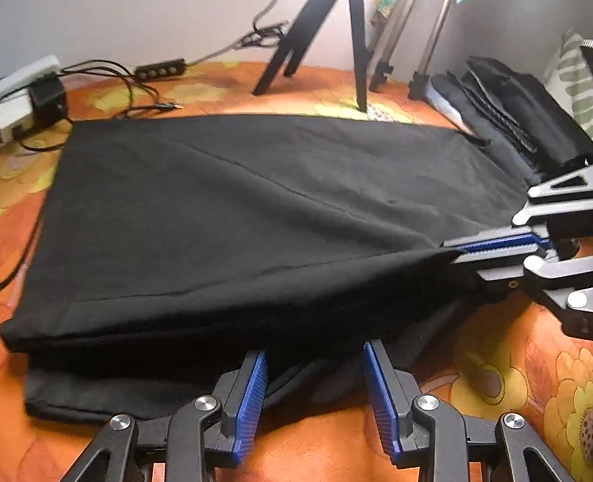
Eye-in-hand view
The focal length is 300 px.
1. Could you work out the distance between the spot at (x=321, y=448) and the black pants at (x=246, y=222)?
The straight-line distance between the spot at (x=321, y=448) and the black pants at (x=246, y=222) is 11.6 centimetres.
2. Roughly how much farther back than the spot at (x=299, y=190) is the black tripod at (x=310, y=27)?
The black tripod at (x=310, y=27) is more remote from the camera than the spot at (x=299, y=190) by 7.3 centimetres.
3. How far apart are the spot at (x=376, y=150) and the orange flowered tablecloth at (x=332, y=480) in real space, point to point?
The orange flowered tablecloth at (x=332, y=480) lies at a distance from the spot at (x=376, y=150) of about 23.1 centimetres.
